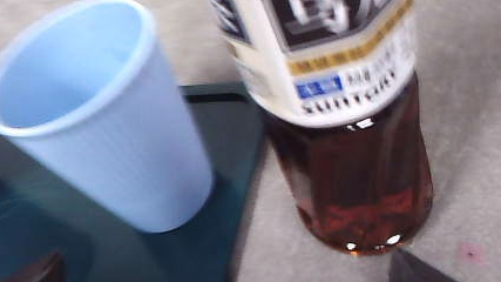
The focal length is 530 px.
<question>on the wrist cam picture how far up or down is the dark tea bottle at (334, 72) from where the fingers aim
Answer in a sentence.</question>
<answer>The vertical component of the dark tea bottle at (334, 72)'s offset from the gripper axis, in the wrist image, is 3.4cm up.</answer>
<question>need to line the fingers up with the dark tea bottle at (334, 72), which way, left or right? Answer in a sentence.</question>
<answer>Relative to my fingers, the dark tea bottle at (334, 72) is on my right.</answer>
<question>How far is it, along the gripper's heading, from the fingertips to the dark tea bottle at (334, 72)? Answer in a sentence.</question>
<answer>Along the tool axis, the dark tea bottle at (334, 72) sits beyond the tool tip by 5.1cm.</answer>
